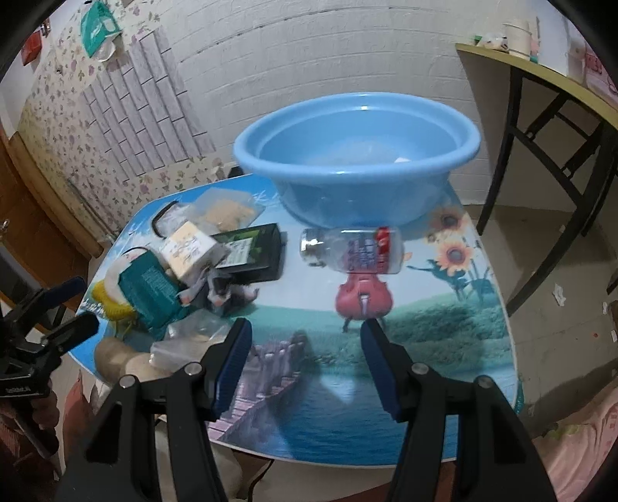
> Is it pixel (273, 426) or pixel (150, 273) that's farther from the camera?
pixel (150, 273)
> Is it pixel (279, 140) or pixel (473, 373) that's farther from the camera?
pixel (279, 140)
> Is it pixel (476, 299) or pixel (233, 318) that's farther from the camera?
pixel (233, 318)
> What's the z-distance of pixel (110, 285) from the camera (inches)? Digits only.
7.0
> Work out how far pixel (273, 426) is from pixel (233, 318). Give it in inches. Digits only.
3.9
> what is distance between pixel (110, 285) and pixel (150, 273)
Give it in inches. Digits only.
2.2
